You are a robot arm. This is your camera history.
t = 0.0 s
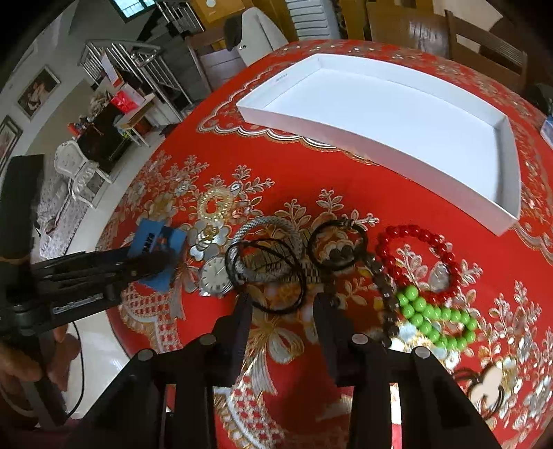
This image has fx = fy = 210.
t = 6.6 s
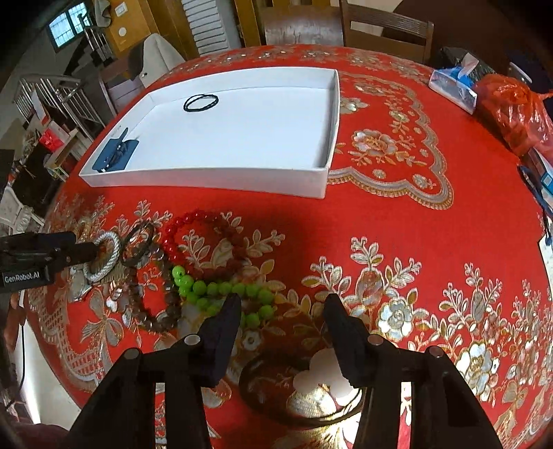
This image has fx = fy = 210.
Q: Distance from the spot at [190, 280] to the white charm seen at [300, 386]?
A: 9.9 centimeters.
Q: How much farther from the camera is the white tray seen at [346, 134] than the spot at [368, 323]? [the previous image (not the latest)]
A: 3.7 centimeters.
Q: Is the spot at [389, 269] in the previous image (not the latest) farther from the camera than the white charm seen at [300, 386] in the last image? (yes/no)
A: Yes.
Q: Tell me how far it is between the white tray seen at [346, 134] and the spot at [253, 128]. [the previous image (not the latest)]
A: 13.9 centimeters.
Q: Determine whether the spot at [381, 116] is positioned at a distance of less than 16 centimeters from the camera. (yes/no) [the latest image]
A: No.
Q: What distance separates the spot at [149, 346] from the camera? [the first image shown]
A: 17.2 centimeters.
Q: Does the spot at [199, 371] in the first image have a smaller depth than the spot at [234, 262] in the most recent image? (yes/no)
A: Yes.
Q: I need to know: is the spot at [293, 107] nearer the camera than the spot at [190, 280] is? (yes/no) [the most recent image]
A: No.
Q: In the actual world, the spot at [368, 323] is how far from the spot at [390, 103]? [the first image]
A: 26.2 centimeters.
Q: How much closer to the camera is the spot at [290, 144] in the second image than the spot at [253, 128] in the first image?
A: 6.5 centimeters.
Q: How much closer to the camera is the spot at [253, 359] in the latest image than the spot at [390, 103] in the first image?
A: 8.3 centimeters.
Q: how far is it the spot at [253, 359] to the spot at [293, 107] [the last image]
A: 25.8 centimeters.
